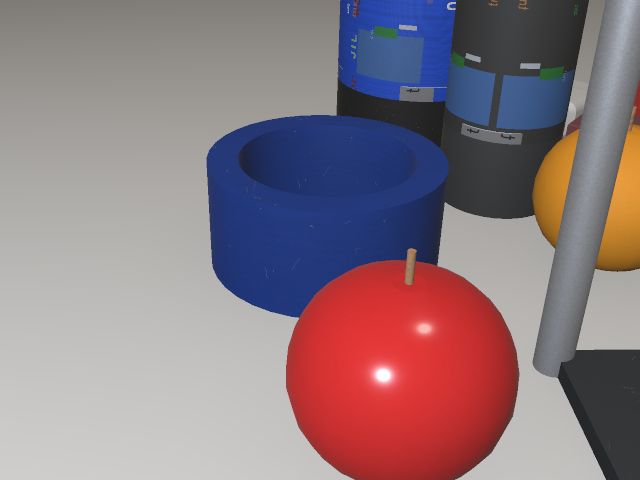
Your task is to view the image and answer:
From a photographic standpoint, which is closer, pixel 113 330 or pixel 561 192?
pixel 113 330

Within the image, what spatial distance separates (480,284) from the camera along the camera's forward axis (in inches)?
12.95

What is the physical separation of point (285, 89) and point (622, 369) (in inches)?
13.60

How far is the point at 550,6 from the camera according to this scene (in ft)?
1.086

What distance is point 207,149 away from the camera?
45.1 cm

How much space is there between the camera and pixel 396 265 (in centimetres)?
22.2

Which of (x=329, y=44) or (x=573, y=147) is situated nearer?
(x=573, y=147)

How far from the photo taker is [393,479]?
0.205m

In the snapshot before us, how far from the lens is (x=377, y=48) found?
406 mm

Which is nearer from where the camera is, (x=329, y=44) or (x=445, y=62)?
(x=445, y=62)

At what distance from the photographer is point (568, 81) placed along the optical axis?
0.358 m

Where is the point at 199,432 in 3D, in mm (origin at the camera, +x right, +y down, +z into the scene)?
(-39, 62, 248)

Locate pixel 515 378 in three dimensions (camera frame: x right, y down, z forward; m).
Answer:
(0.054, 0.038, 0.212)

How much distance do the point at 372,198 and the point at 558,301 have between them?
78mm

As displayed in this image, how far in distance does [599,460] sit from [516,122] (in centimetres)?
17.1

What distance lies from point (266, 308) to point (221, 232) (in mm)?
36

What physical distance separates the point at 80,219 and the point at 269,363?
146mm

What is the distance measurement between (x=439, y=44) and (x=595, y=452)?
0.231m

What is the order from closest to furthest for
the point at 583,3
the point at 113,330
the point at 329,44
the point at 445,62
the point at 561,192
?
the point at 113,330 < the point at 561,192 < the point at 583,3 < the point at 445,62 < the point at 329,44

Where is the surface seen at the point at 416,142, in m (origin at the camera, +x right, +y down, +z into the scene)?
(0.043, -0.044, 0.341)

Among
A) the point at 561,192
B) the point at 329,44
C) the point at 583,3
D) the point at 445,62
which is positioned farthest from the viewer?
the point at 329,44

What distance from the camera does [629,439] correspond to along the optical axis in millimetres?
239

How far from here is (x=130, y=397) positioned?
0.858ft
